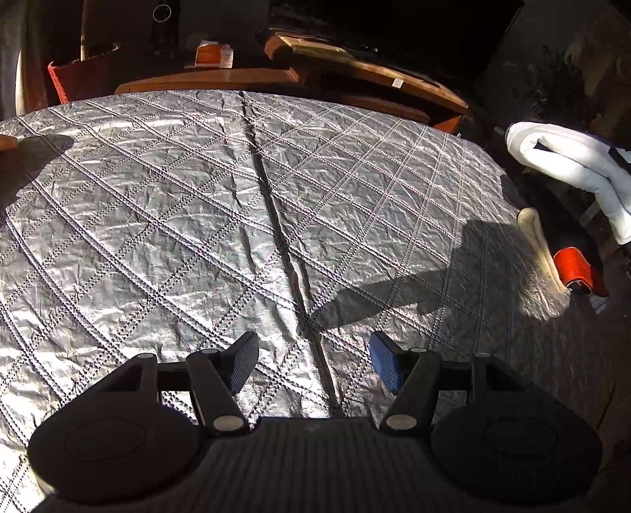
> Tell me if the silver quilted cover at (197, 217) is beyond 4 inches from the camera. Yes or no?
Yes
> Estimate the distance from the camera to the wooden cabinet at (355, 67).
Approx. 31.2 inches
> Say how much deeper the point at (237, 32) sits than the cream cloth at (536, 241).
Approx. 14.8 inches
